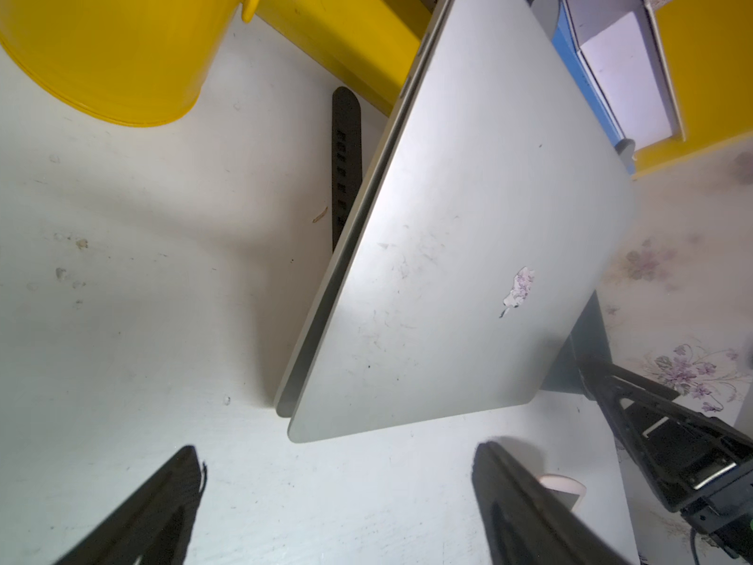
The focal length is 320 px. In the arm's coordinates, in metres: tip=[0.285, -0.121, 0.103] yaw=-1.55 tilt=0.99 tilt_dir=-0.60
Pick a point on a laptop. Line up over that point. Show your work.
Laptop: at (493, 210)
Where the gripper would land: (221, 424)
Gap right in the image: about 0.094 m
Gap up in the image: about 0.101 m
Image right, in the arm's axes = (cos(yaw), sin(yaw)) = (cos(-1.55), sin(-1.55)) = (0.021, -1.000)
Image up, in the arm's axes = (-sin(yaw), cos(yaw)) = (1.000, 0.021)
Move = gap right * image right + gap up * image up = 0.094 * (0.021, -1.000) + 0.101 * (1.000, 0.021) = (0.103, -0.092) m
Goal = tip + move = (0.285, -0.121) + (0.103, -0.092) = (0.388, -0.213) m
Length of the move = sqrt(0.103^2 + (-0.092)^2) = 0.138 m
Lined up before the move (within 0.02 m)? 0.138 >= 0.02, so no
